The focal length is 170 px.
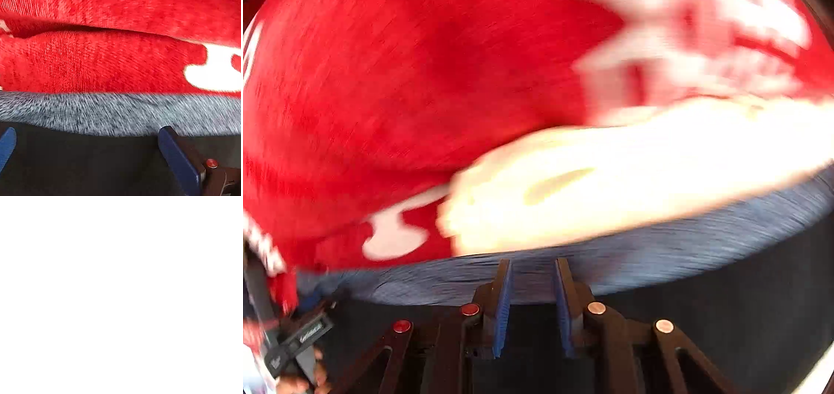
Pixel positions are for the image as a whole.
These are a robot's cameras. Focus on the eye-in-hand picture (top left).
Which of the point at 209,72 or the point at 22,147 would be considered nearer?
the point at 22,147

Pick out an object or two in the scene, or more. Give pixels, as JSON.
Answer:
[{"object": "grey band", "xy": [84, 112]}]

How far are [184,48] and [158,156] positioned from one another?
0.100 m

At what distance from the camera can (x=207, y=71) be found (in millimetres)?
158

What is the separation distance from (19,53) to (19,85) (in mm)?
31

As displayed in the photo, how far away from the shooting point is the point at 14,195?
0.096 metres

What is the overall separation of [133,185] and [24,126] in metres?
0.091

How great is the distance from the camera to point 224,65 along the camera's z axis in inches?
6.43

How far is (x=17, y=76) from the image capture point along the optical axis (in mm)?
135

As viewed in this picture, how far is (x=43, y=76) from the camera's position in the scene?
0.137 m

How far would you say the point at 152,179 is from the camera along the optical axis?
11.1cm

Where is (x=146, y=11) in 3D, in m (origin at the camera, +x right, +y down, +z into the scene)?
(0.022, -0.061, 0.112)

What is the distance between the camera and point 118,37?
0.141 m

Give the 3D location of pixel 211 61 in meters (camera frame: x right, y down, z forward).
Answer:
(0.099, -0.035, 0.161)

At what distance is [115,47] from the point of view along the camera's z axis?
0.140 metres

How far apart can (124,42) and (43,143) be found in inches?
4.10
